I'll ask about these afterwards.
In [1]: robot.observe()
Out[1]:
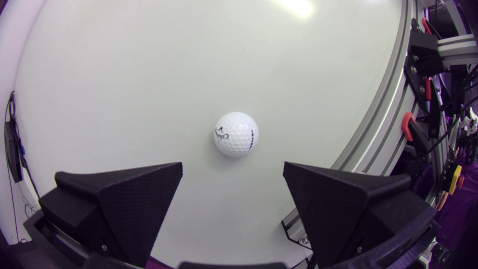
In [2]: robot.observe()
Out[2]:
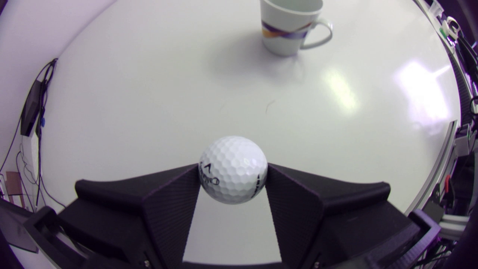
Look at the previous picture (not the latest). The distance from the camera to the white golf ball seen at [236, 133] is 14.3 cm.
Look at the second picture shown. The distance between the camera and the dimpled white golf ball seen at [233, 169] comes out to 10.7 cm.
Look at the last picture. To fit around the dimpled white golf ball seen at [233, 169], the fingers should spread 4.9 cm.
